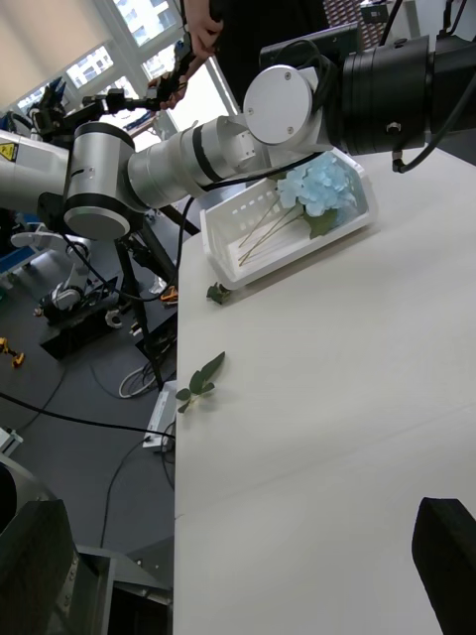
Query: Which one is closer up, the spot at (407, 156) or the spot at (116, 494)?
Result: The spot at (407, 156)
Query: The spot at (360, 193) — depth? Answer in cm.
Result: 80.5 centimetres
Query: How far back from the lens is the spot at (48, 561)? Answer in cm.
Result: 9.5 centimetres
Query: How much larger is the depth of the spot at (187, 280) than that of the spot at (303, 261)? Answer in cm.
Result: 20.7 centimetres
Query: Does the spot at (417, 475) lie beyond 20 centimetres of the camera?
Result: Yes
